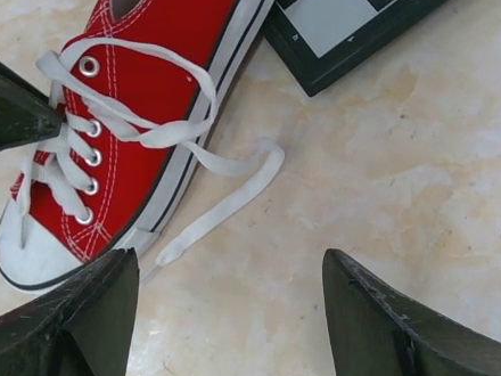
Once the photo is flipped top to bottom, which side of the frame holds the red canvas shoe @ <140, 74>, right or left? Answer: left
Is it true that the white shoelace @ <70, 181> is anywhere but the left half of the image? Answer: no
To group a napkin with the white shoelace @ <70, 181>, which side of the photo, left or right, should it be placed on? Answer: left
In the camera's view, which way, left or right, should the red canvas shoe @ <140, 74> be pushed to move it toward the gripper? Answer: right
